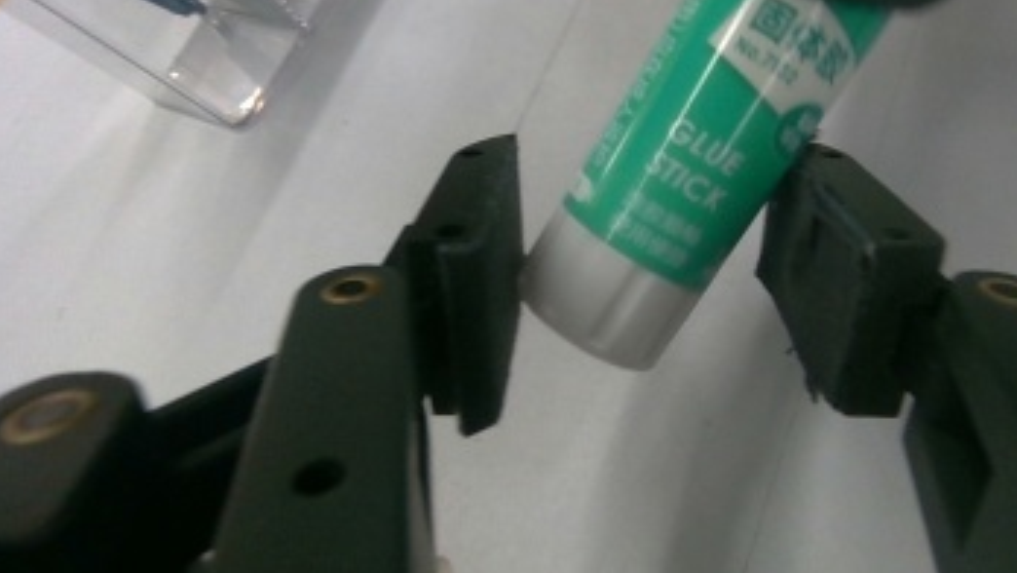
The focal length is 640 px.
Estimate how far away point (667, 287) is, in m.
0.090
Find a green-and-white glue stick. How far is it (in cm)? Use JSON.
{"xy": [764, 45], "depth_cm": 8.1}
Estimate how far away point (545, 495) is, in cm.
13.7
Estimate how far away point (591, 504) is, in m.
0.133
